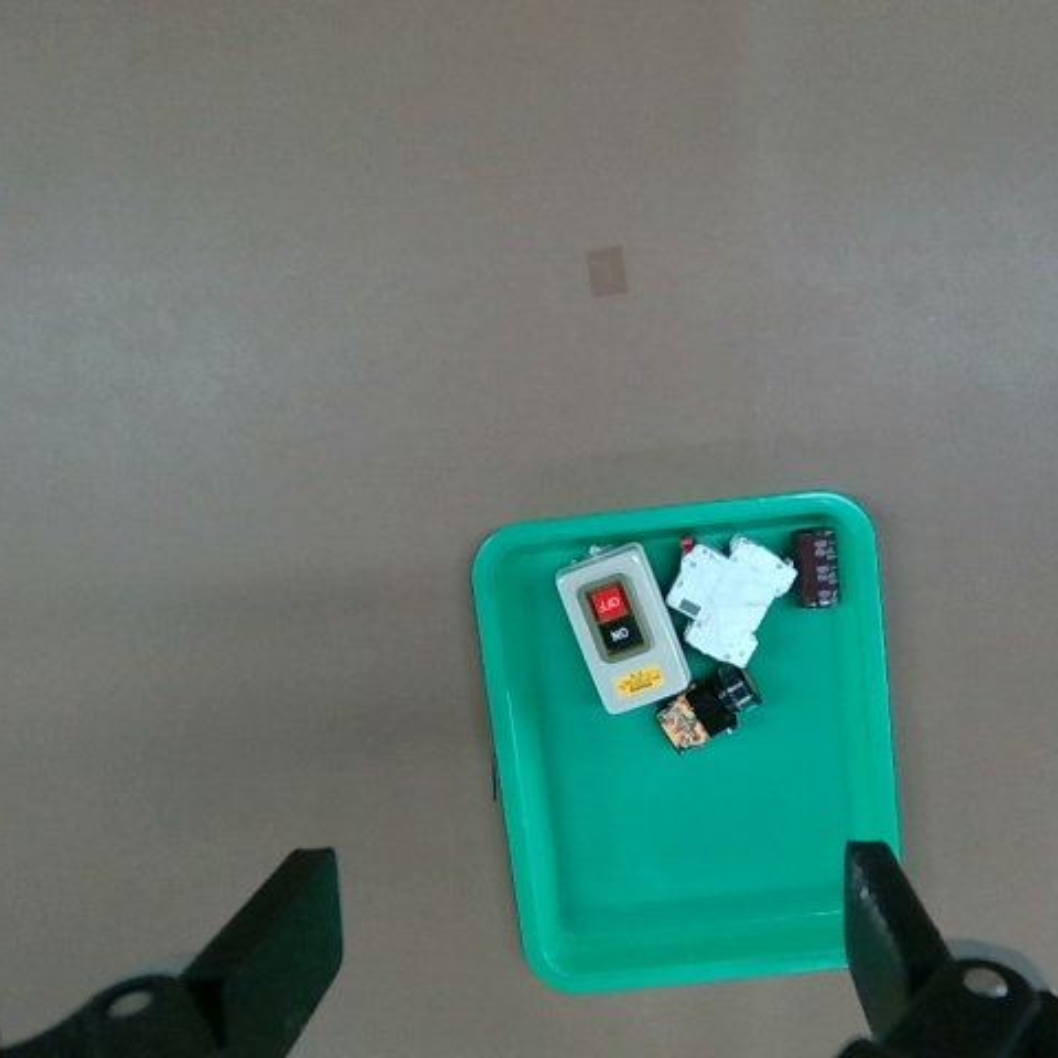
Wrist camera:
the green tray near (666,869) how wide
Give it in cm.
26.2 centimeters
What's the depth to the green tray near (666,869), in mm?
609 millimeters
